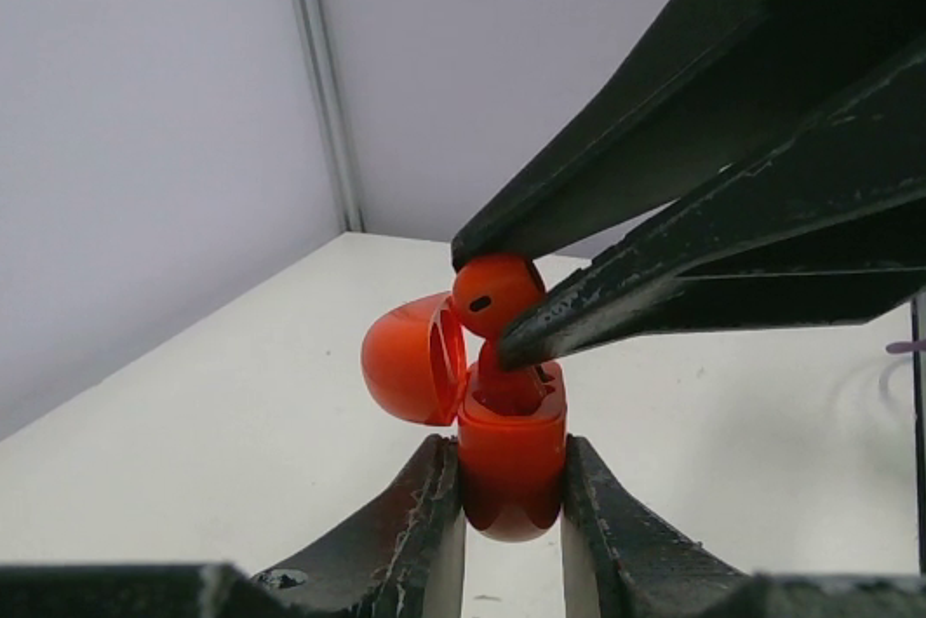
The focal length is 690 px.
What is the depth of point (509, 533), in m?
0.128
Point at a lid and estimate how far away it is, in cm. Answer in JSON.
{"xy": [415, 354], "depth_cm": 12.2}
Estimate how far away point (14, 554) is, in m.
0.466
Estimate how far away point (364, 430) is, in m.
0.560
